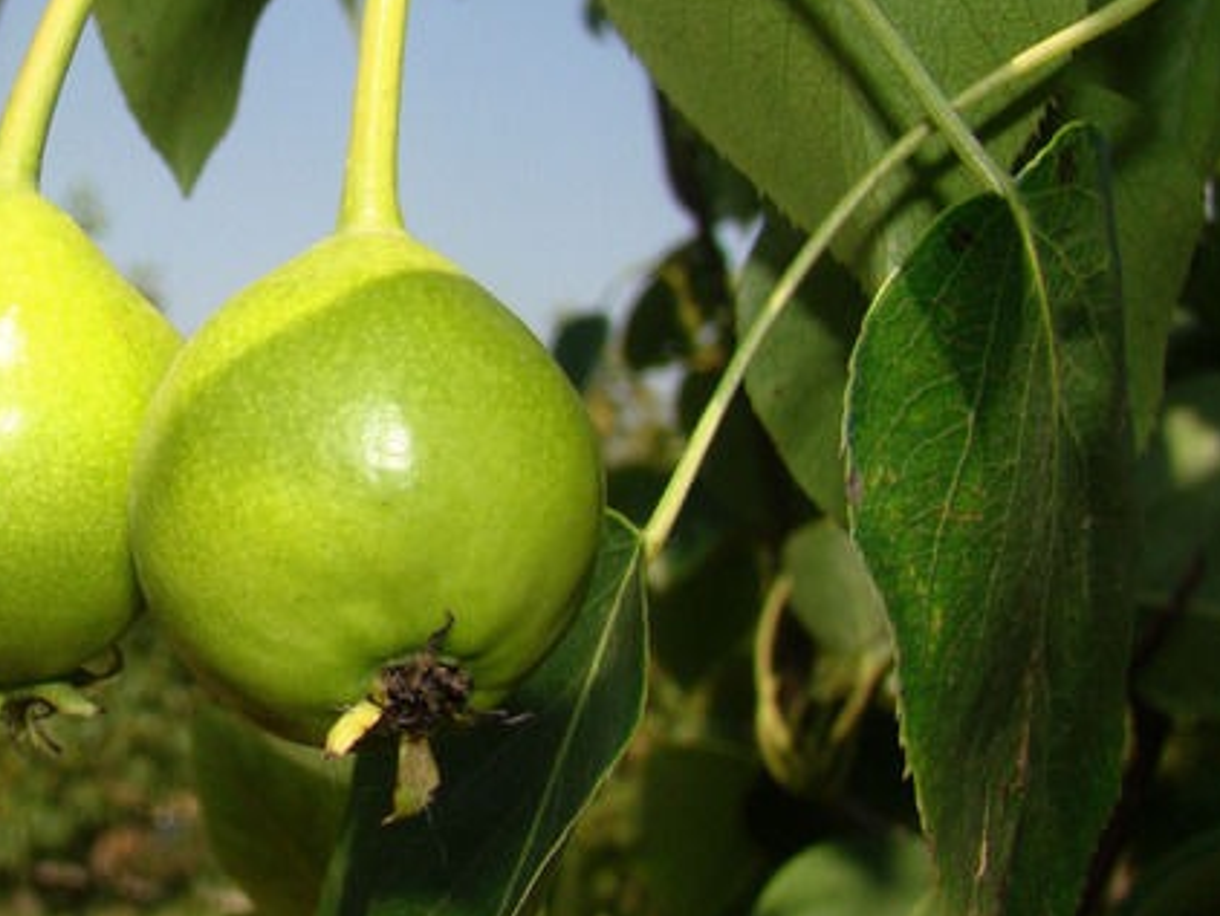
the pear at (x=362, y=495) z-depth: 8.2 inches.
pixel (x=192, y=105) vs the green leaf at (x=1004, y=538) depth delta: 3.8 inches.
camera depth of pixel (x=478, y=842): 9.7 inches.
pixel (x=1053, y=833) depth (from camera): 9.4 inches.
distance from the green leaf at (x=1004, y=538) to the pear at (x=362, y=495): 2.1 inches.
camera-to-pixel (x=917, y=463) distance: 8.7 inches.
